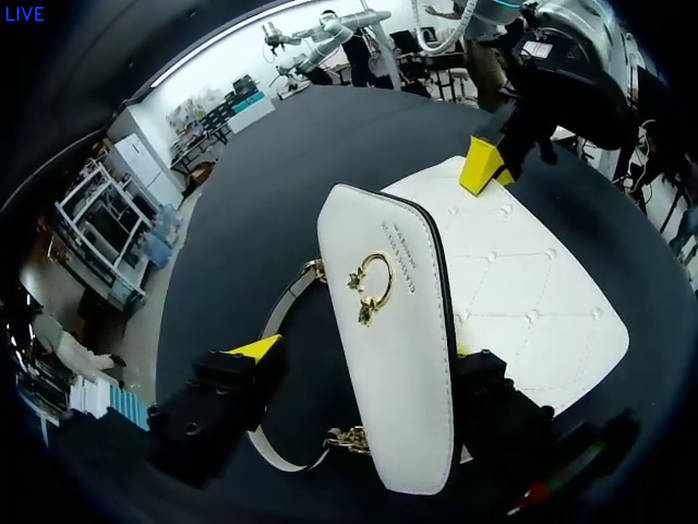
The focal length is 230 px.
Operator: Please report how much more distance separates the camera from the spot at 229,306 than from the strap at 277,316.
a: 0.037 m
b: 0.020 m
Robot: a
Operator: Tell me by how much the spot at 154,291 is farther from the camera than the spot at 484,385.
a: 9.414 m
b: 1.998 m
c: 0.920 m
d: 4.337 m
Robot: b
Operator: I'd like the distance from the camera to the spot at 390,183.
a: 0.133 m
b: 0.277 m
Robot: b
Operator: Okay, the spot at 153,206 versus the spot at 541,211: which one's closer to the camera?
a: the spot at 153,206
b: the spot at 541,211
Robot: b
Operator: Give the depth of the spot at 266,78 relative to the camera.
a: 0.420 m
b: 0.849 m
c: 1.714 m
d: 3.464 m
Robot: d
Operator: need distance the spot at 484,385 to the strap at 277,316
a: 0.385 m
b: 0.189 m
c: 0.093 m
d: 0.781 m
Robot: b
